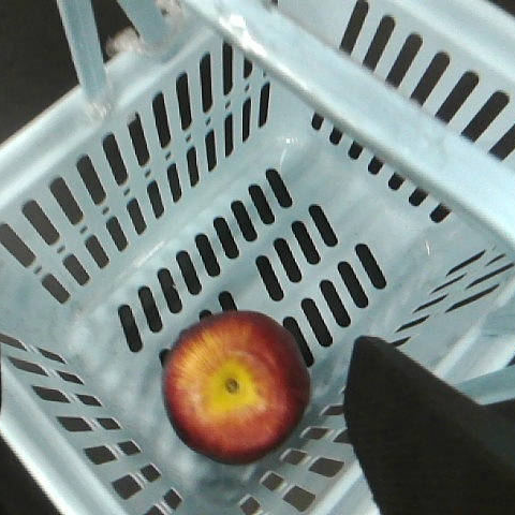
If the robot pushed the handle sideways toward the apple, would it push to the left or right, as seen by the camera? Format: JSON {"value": "left"}
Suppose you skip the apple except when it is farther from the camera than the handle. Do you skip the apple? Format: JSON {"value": "no"}
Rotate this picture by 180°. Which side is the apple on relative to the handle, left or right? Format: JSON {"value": "right"}
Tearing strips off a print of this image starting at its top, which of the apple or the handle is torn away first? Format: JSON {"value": "the handle"}
